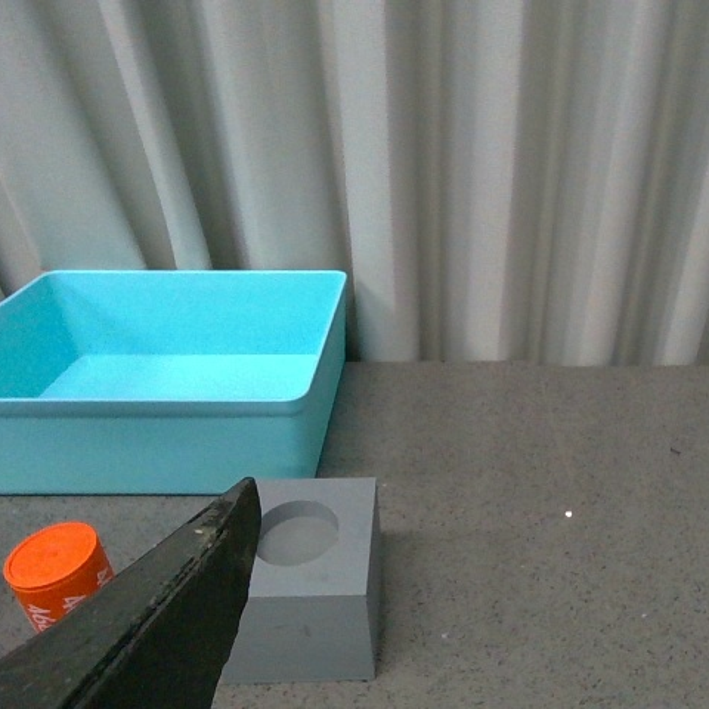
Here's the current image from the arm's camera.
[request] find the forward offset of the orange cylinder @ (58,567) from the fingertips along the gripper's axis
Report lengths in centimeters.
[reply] 12.4 cm more.
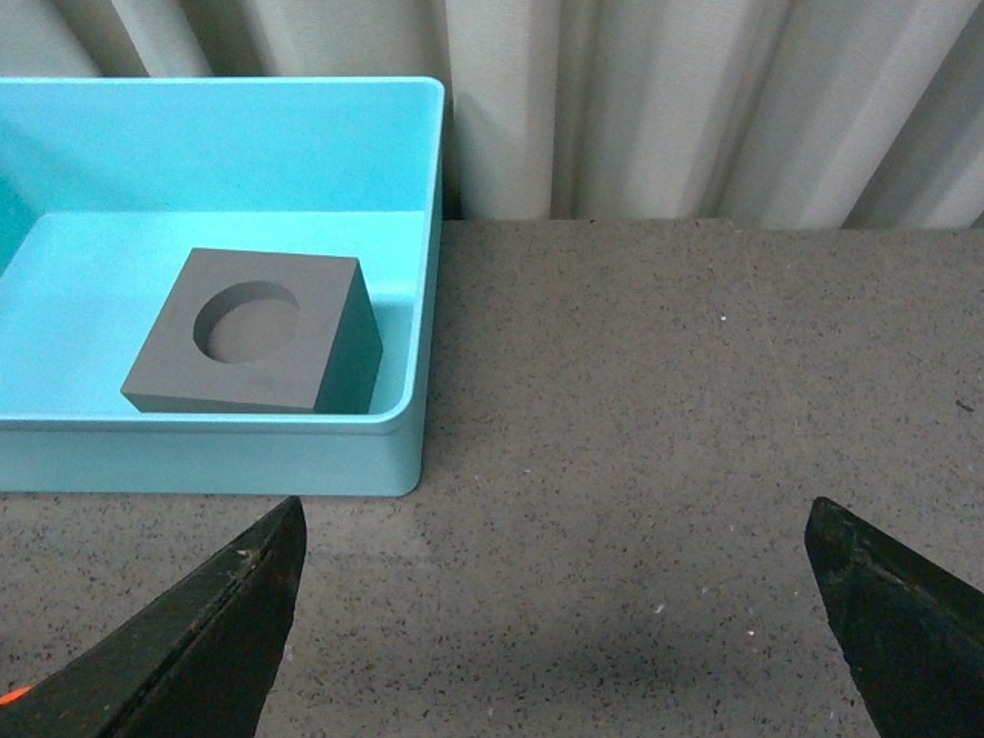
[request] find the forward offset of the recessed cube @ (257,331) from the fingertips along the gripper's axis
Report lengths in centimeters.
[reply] 19.5 cm more.
